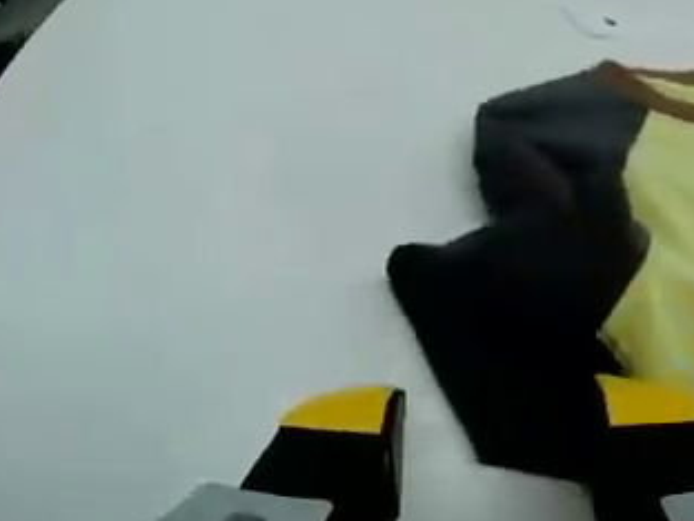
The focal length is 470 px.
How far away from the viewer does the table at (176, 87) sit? Somewhere near 9.8 inches.
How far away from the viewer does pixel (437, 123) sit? Somewhere near 8.4 inches.
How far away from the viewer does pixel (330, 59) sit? Somewhere near 10.0 inches.
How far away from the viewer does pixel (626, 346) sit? Somewhere near 4.5 inches.
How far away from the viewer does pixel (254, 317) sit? Somewhere near 6.4 inches.
